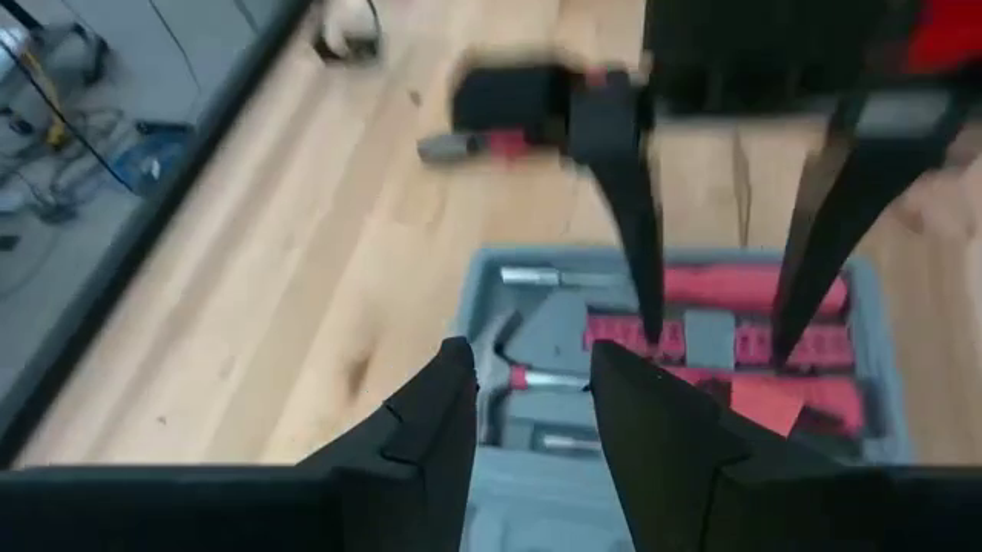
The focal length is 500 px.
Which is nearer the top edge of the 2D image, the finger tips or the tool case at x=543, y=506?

the finger tips

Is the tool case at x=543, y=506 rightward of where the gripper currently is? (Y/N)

Y

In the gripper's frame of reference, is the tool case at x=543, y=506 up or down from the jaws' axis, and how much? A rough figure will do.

5 in down

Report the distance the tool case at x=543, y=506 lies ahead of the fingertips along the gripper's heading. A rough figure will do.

3 in

